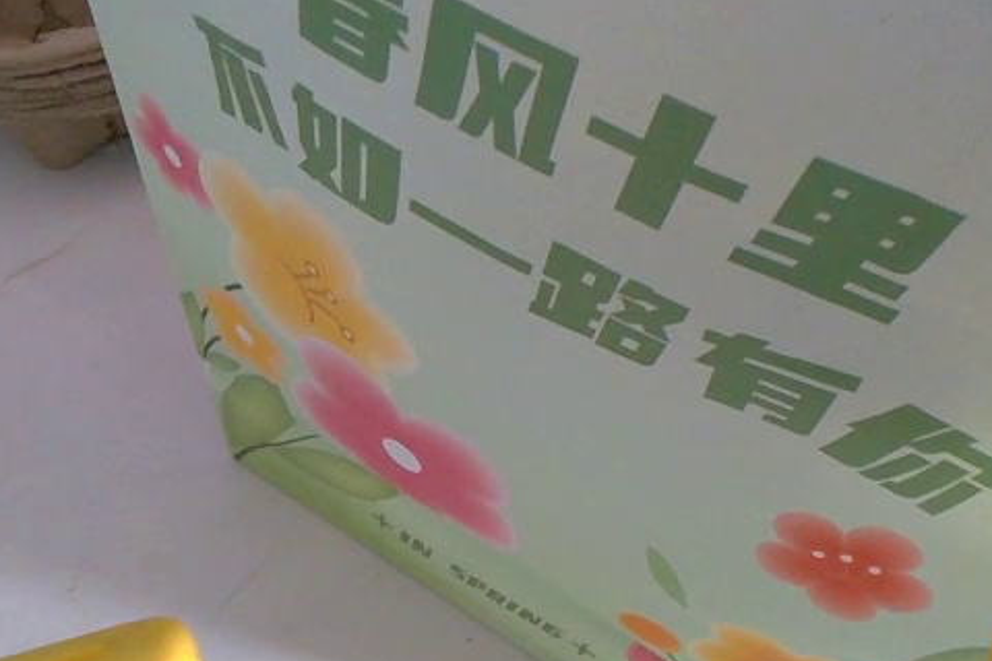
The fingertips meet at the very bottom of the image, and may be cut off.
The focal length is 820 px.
Input: Give the two-axis move, ignoring depth, that centers the gripper on the brown pulp cup carrier located at x=7, y=32.
Output: left 9.9 inches / up 1.9 inches
